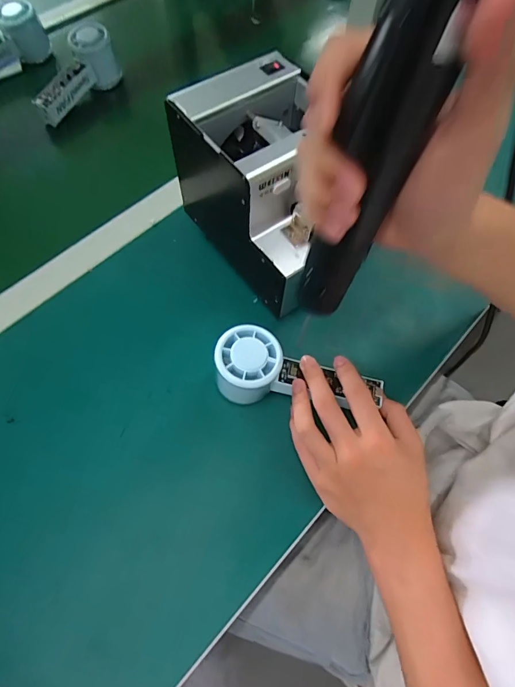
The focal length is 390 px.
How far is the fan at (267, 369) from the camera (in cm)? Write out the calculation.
Opposite edges: (216, 375), (383, 382)
True size ≈ 15.1 cm
Apparent size = √((383 − 216)² + (382 − 375)²) = 167 px
Distance from the camera = focal length × true size / apparent size = 390 × 15.1 / 167 = 35.3 cm
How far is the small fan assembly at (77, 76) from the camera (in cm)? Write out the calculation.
Opposite edges: (32, 102), (113, 47)
True size ≈ 13.9 cm
Apparent size = √((113 − 32)² + (102 − 47)²) = 98 px
Distance from the camera = focal length × true size / apparent size = 390 × 13.9 / 98 = 55.3 cm
